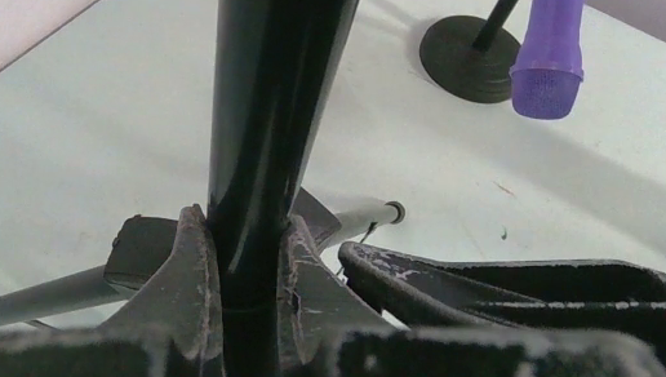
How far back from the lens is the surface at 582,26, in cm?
Maybe 66.6 centimetres.
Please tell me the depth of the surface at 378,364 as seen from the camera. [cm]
I'd estimate 3.5 centimetres.
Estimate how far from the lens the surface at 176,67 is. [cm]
50.5 centimetres or so.
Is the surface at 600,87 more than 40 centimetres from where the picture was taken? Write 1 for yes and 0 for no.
1
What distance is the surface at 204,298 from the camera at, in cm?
8.9 centimetres, roughly.
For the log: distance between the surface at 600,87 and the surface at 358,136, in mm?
Roughly 285 millimetres.
